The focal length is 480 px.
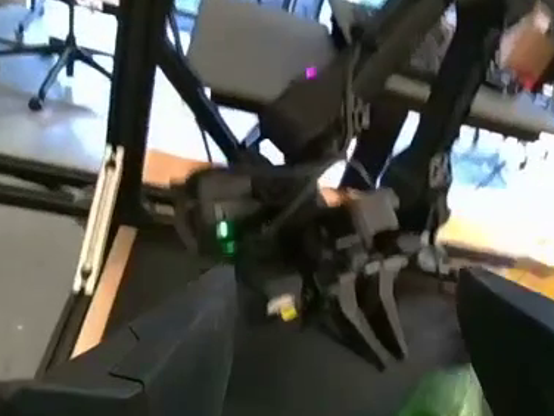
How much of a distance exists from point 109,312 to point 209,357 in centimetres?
43.6

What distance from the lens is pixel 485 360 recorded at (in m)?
0.089

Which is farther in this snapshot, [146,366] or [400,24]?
[400,24]

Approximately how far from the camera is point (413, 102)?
2.744 ft

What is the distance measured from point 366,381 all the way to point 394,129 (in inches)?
19.81

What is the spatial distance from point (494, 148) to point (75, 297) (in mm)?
3535

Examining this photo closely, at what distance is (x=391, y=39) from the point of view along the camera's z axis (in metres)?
0.385

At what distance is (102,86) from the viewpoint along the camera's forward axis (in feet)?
8.390

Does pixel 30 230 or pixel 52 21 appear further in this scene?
pixel 52 21

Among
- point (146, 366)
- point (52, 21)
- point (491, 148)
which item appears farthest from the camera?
point (491, 148)

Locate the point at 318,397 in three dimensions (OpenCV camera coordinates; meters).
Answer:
(0.042, 0.184, 0.465)

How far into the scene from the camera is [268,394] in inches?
17.92

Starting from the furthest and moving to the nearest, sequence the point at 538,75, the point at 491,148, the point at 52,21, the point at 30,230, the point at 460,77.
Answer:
1. the point at 491,148
2. the point at 52,21
3. the point at 538,75
4. the point at 30,230
5. the point at 460,77

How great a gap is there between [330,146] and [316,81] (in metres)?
0.057

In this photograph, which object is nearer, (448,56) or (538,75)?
(448,56)

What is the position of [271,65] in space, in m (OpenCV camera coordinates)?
(-0.008, -0.286, 0.963)

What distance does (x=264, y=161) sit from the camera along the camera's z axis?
0.418m

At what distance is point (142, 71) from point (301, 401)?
0.355m

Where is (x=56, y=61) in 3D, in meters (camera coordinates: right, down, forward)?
(-1.062, -0.713, 2.397)

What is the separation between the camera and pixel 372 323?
0.393 m

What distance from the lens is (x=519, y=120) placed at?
928mm

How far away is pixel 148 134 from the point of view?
1.725ft

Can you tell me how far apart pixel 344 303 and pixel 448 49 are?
280 mm
